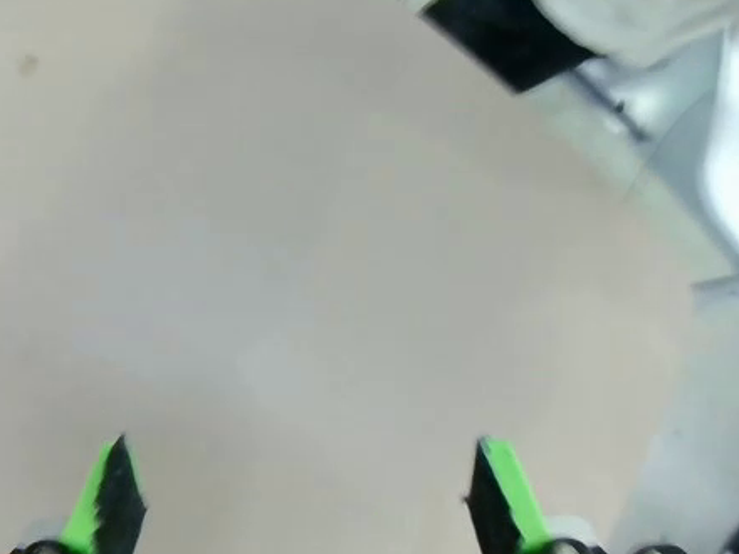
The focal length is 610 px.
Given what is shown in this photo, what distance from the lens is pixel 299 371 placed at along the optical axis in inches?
15.28

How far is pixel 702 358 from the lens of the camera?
5.404 feet

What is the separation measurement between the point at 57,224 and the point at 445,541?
34.1cm

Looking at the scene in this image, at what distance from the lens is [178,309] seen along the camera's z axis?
362 mm

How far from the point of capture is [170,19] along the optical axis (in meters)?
0.388

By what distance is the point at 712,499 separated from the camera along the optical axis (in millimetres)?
1597

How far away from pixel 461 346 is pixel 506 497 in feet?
1.088

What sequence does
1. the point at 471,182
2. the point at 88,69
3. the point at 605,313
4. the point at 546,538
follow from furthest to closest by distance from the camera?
the point at 605,313 → the point at 471,182 → the point at 88,69 → the point at 546,538

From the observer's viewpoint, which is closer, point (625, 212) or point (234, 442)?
point (234, 442)

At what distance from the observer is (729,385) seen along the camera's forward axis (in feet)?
5.534

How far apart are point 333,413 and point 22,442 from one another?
7.79 inches

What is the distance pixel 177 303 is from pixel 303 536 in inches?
6.74

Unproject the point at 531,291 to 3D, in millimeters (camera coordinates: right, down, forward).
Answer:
(129, 11, 473)

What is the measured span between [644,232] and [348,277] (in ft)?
1.012

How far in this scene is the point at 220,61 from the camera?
1.307 feet

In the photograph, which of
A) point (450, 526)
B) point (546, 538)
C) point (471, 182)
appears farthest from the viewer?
point (471, 182)

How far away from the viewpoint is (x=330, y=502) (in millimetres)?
383

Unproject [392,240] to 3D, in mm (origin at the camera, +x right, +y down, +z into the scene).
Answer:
(16, -25, 429)

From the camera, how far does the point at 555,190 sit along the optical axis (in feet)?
1.640

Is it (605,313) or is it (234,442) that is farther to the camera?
(605,313)

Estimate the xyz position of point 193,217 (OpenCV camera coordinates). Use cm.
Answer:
(-11.1, -3.8, 37.5)

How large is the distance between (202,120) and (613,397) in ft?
1.315

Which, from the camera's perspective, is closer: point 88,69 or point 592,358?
point 88,69
